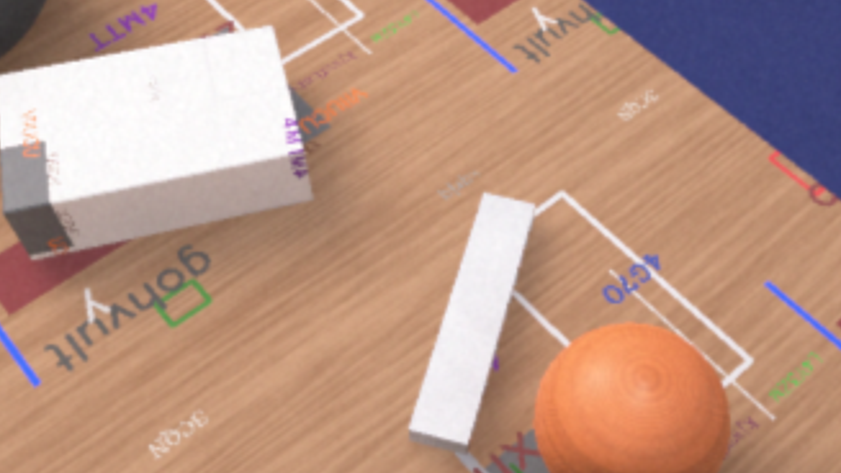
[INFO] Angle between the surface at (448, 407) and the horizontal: 0 deg
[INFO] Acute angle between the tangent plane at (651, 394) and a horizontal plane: 10 deg
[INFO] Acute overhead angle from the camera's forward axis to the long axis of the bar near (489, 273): 18 deg
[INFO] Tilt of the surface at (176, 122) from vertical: 90 deg
